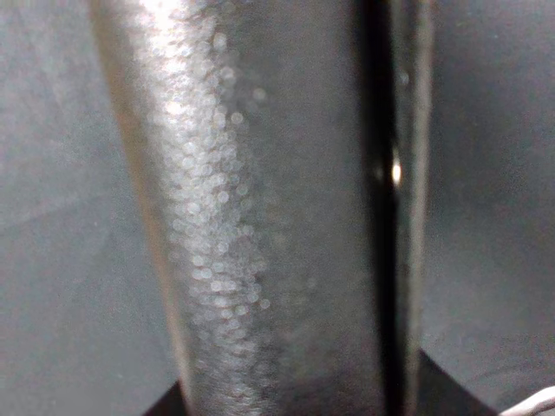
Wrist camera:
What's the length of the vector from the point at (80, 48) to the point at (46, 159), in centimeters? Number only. 6.2
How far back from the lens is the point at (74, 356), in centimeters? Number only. 32.2
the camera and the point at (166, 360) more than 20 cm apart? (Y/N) Y
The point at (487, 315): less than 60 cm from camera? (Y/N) Y
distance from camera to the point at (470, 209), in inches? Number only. 12.5
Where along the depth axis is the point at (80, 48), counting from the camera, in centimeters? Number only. 27.1
